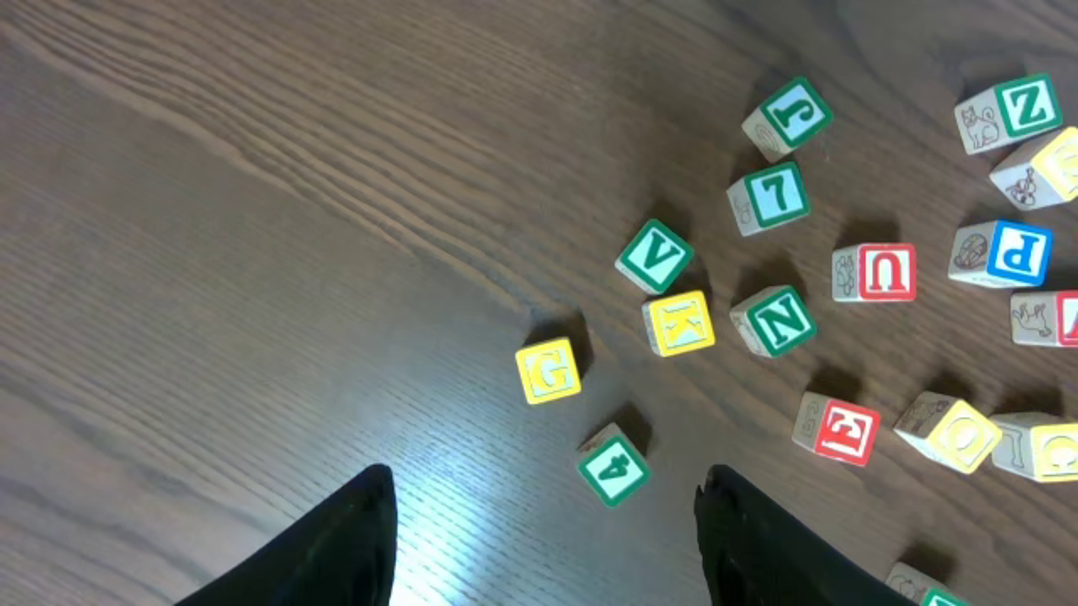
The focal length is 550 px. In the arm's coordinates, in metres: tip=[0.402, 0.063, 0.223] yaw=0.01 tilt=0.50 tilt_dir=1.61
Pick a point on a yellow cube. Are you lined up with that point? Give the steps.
Yellow cube: at (544, 359)
Spot straight below the gripper: (546, 381)
Error right in the image ≈ -0.001 m
Error up in the image ≈ 0.012 m
Image right, in the arm's axes = (cos(yaw), sin(yaw)) = (cos(0.01), sin(0.01)) = (1.000, 0.010)
Image up, in the arm's axes = (-sin(yaw), cos(yaw)) = (-0.010, 1.000)
Move = error right × image right + error up × image up = -0.001 × (1.000, 0.010) + 0.012 × (-0.010, 1.000) = (-0.001, 0.012) m
New position = tip + move = (0.402, 0.063) + (-0.001, 0.012) = (0.401, 0.075) m
Length of the move = √((-0.001)² + 0.012²) = 0.012 m
Lined up (within 0.02 m)? 0.012 < 0.02, so yes
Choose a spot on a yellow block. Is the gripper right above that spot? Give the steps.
Yellow block: at (964, 438)
Spot straight below the gripper: (546, 381)
Error right in the image ≈ 0.221 m
Error up in the image ≈ -0.027 m
Image right, in the arm's axes = (cos(yaw), sin(yaw)) = (cos(0.01), sin(0.01)) = (1.000, 0.010)
Image up, in the arm's axes = (-sin(yaw), cos(yaw)) = (-0.010, 1.000)
Move = error right × image right + error up × image up = 0.221 × (1.000, 0.010) + (-0.027) × (-0.010, 1.000) = (0.221, -0.025) m
New position = tip + move = (0.402, 0.063) + (0.221, -0.025) = (0.623, 0.038) m
Length of the move = √(0.221² + (-0.025)²) = 0.222 m
Lined up (within 0.02 m)? 0.222 ≥ 0.02, so no
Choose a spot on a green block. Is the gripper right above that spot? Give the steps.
Green block: at (657, 255)
Spot straight below the gripper: (546, 381)
Error right in the image ≈ 0.059 m
Error up in the image ≈ 0.068 m
Image right, in the arm's axes = (cos(yaw), sin(yaw)) = (cos(0.01), sin(0.01)) = (1.000, 0.010)
Image up, in the arm's axes = (-sin(yaw), cos(yaw)) = (-0.010, 1.000)
Move = error right × image right + error up × image up = 0.059 × (1.000, 0.010) + 0.068 × (-0.010, 1.000) = (0.058, 0.069) m
New position = tip + move = (0.402, 0.063) + (0.058, 0.069) = (0.460, 0.132) m
Length of the move = √(0.058² + 0.069²) = 0.090 m
Lined up (within 0.02 m)? 0.090 ≥ 0.02, so no
